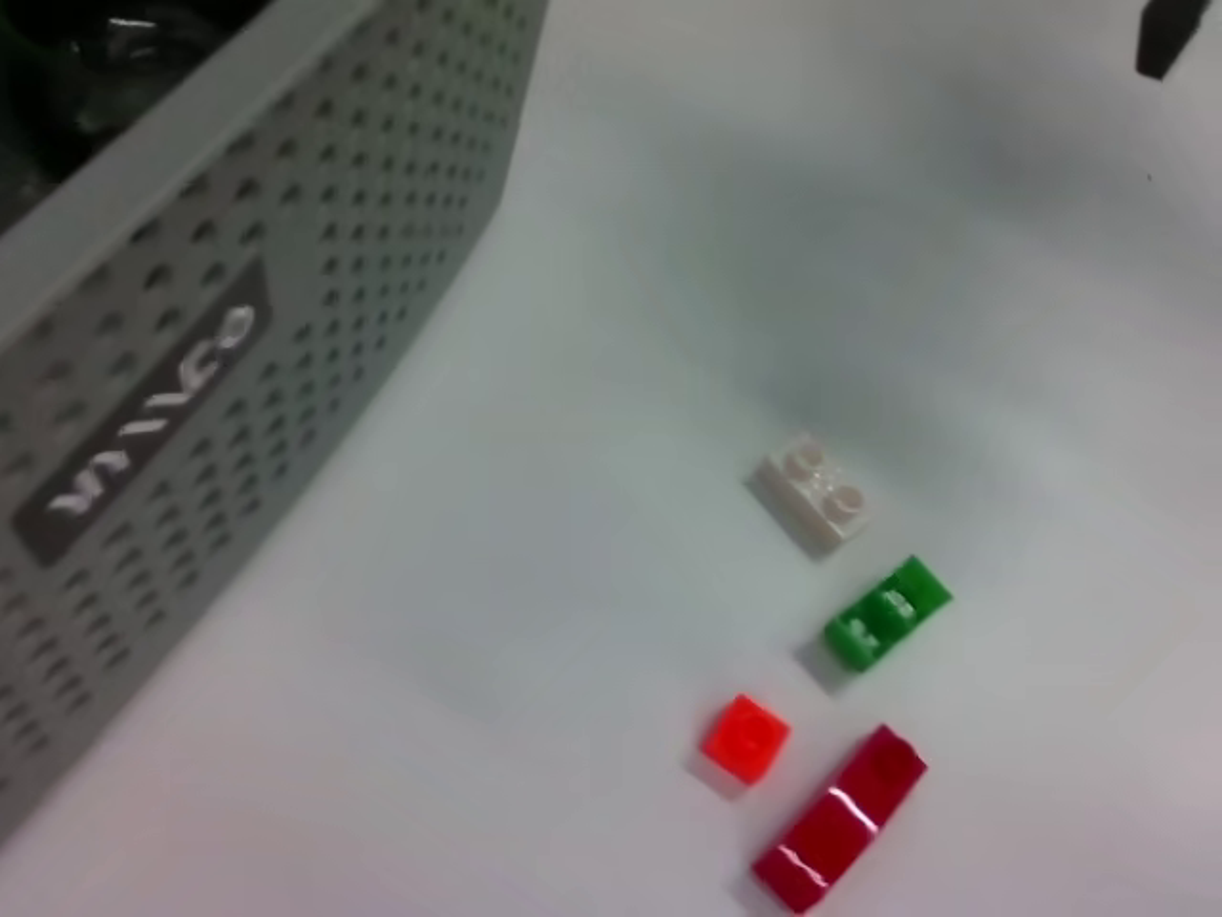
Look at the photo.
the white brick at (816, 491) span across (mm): 17
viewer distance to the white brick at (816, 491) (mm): 318
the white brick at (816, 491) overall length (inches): 1.2
